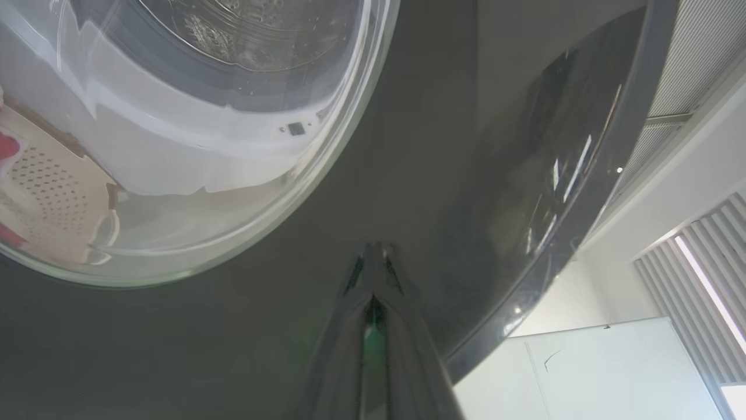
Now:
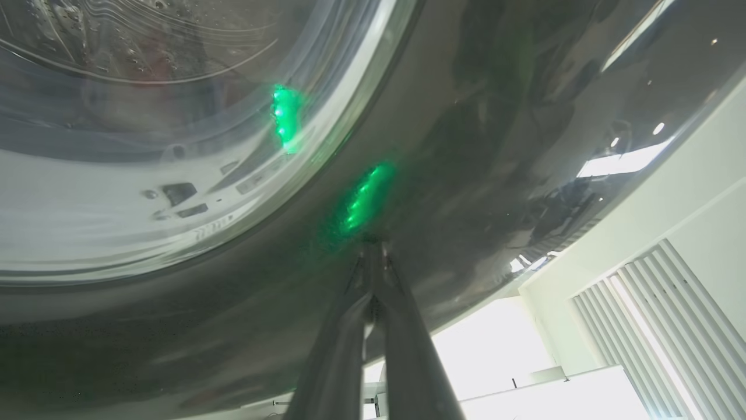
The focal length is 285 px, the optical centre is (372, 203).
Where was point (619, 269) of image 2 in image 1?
[684, 229]
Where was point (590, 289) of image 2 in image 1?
[652, 251]
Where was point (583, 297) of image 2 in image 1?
[645, 260]
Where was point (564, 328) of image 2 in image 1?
[624, 292]
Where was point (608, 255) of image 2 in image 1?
[672, 214]
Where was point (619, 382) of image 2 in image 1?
[665, 336]
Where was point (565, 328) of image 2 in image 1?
[624, 291]
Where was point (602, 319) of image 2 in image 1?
[664, 282]
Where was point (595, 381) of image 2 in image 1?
[639, 330]
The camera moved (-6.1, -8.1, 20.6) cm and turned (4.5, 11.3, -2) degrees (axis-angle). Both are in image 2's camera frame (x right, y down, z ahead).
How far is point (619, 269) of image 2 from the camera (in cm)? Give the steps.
In image 1: (684, 229)
Lens distortion: too large to triangulate
Estimated depth ≈ 208.4 cm
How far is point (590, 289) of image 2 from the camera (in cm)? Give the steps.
In image 1: (652, 251)
Lens distortion: too large to triangulate
Estimated depth ≈ 228.8 cm
